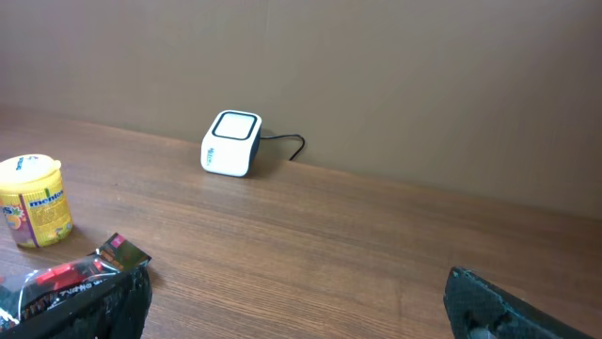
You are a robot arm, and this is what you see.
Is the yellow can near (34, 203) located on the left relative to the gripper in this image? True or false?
true
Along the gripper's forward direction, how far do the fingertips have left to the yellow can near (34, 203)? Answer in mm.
201
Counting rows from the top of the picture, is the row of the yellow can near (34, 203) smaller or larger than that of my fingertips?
smaller
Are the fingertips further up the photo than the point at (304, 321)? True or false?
true
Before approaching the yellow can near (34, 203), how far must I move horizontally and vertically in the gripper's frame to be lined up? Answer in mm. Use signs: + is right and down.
-280, 95
